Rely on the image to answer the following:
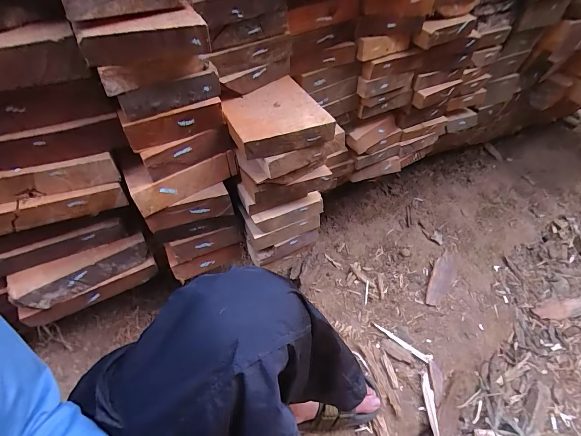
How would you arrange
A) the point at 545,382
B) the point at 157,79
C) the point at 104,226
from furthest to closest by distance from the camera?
the point at 545,382 → the point at 104,226 → the point at 157,79

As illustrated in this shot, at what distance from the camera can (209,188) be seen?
1.595ft

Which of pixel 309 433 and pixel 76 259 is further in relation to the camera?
pixel 309 433

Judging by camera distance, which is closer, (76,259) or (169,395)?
(169,395)

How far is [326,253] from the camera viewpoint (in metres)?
0.866

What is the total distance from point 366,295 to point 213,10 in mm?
671

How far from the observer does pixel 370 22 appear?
1.672 feet

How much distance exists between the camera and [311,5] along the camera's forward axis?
0.452 meters

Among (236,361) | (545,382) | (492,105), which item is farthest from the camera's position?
(492,105)

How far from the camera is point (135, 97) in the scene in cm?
36.6

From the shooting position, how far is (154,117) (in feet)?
1.262

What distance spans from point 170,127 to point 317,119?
7.26 inches

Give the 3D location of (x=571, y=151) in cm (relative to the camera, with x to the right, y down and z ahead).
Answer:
(94.4, -22.3, 111.8)

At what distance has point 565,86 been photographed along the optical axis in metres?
0.945

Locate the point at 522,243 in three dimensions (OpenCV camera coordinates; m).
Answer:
(0.682, 0.076, 0.980)

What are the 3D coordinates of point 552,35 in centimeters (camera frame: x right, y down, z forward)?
(61.7, -43.0, 78.2)

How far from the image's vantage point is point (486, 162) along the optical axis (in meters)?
1.109

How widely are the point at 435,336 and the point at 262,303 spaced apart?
62.3cm

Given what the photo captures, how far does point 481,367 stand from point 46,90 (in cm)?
90.0

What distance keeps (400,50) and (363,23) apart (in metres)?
0.105

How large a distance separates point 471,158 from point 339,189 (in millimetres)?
498

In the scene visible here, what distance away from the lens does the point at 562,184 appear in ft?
3.554

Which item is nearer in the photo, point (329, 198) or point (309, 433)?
point (309, 433)
